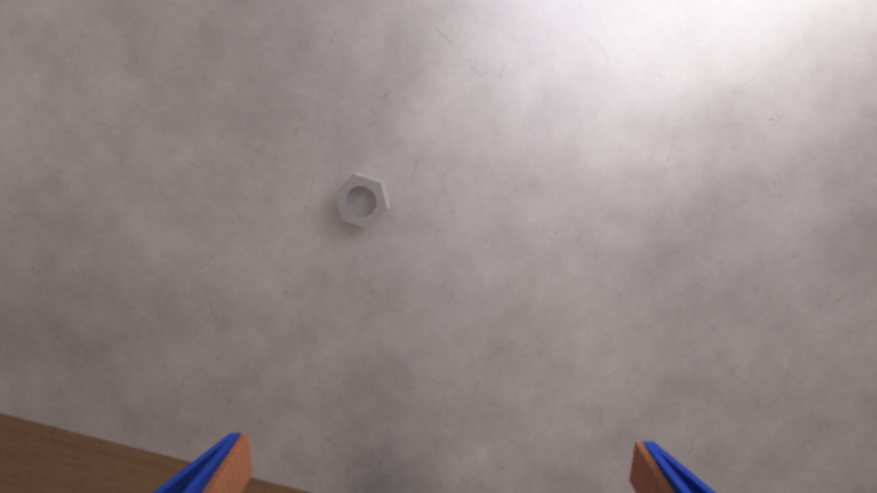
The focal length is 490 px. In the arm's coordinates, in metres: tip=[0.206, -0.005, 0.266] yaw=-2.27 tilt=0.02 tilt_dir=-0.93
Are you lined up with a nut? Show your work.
Nut: at (347, 205)
Where the gripper would land: (442, 246)
Error right in the image ≈ -0.064 m
Error up in the image ≈ 0.030 m
Image right, in the arm's axes = (cos(yaw), sin(yaw)) = (cos(-2.27), sin(-2.27)) = (-0.644, -0.765)
Image up, in the arm's axes = (-sin(yaw), cos(yaw)) = (0.765, -0.644)
Move = error right × image right + error up × image up = -0.064 × (-0.644, -0.765) + 0.030 × (0.765, -0.644) = (0.064, 0.030) m
Goal = tip + move = (0.206, -0.005) + (0.064, 0.030) = (0.270, 0.025) m
Distance to move = √(0.064² + 0.030²) = 0.071 m
Lined up (within 0.02 m)? 0.071 ≥ 0.02, so no
